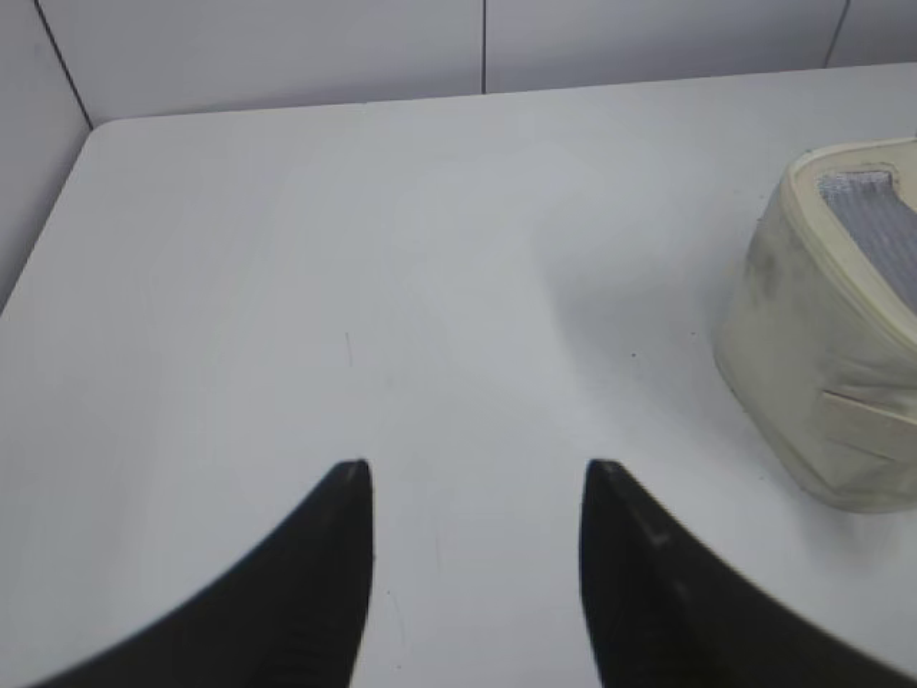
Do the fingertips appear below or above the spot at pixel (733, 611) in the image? Above
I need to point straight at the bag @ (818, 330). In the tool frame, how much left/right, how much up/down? 172 mm to the right, 54 mm down
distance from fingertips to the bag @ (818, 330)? About 289 mm
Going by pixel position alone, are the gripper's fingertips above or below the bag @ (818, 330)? Below
